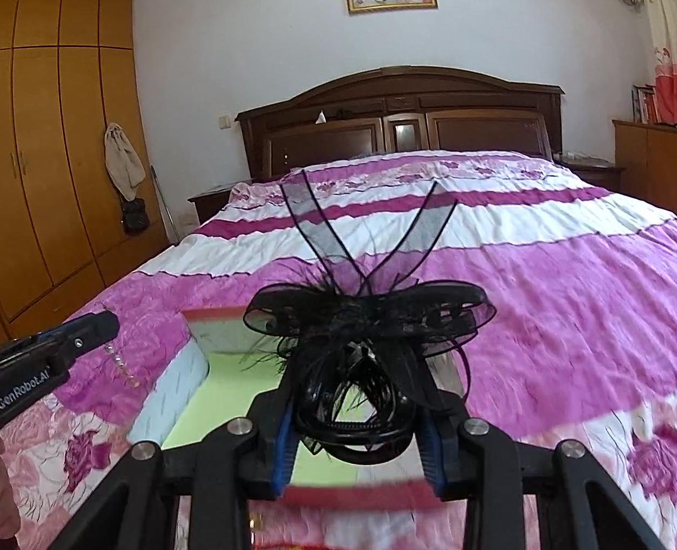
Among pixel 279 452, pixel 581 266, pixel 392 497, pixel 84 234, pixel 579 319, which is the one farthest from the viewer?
pixel 84 234

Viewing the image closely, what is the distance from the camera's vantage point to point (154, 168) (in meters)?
2.207

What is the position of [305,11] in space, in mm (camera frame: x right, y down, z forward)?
(-231, -1645, 1593)

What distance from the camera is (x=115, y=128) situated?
1.749 meters

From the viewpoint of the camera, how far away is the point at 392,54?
1654 mm

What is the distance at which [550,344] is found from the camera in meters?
0.293

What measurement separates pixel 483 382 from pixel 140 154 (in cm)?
262.7

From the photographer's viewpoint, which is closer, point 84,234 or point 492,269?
point 492,269

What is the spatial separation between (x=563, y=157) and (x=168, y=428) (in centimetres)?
218.5

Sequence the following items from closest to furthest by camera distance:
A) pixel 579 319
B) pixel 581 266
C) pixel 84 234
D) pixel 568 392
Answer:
1. pixel 568 392
2. pixel 579 319
3. pixel 581 266
4. pixel 84 234

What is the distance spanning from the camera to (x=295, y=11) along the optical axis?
62.90 inches

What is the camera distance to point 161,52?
1.792m

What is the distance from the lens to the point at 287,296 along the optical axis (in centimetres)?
11.7

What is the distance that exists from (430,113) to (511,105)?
51.9 cm

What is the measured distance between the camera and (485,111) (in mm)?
1629

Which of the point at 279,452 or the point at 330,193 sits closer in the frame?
the point at 279,452

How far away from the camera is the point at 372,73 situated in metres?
1.697

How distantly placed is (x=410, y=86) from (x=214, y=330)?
1.868 metres

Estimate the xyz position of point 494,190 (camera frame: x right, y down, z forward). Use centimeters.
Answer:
(50.2, -27.7, 97.0)

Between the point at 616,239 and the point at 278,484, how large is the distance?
0.725m

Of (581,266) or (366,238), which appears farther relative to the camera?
(366,238)

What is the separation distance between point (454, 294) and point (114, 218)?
2.396 meters

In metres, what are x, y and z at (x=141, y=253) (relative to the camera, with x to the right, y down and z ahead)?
(-1.441, -0.159, 2.128)
